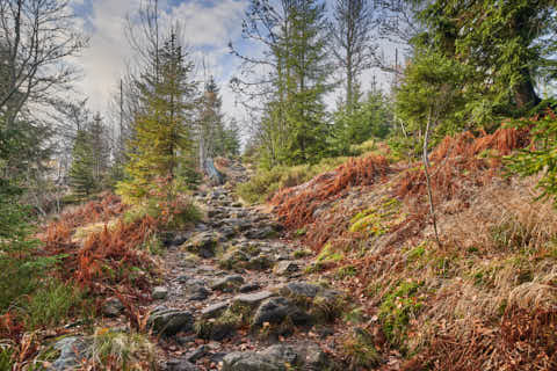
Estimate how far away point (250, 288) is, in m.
3.54
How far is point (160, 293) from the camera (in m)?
3.33
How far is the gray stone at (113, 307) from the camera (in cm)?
275.7
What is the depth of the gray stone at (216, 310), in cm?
283.5
